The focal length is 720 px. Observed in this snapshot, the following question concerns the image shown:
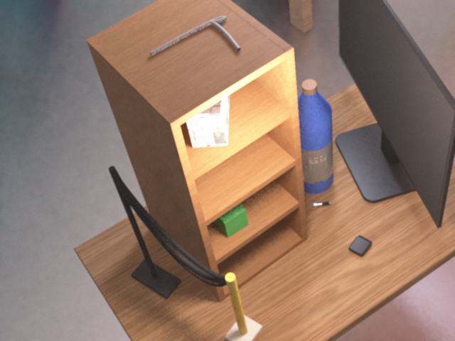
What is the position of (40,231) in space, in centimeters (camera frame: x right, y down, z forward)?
(-66.6, 21.6, 255.8)

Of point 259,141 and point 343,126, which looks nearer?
point 259,141

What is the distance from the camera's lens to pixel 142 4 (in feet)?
10.823

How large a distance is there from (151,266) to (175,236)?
0.081 metres

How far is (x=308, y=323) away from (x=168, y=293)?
0.302m

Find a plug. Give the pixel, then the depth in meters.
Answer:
(360, 246), 1.545 meters

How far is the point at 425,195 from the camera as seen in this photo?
1.456 m

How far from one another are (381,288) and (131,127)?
61.7 centimetres

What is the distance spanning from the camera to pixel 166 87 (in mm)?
1134

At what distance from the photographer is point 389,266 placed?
4.984ft

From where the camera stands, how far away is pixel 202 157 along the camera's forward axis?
121.4cm

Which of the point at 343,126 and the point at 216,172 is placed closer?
the point at 216,172

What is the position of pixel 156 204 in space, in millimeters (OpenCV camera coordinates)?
(-150, 73, 1515)

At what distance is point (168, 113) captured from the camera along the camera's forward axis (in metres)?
1.097

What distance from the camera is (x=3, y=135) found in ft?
9.458

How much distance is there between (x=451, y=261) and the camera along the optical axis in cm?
227.5

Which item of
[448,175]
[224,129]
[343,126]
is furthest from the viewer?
[343,126]

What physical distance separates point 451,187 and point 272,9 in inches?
68.27
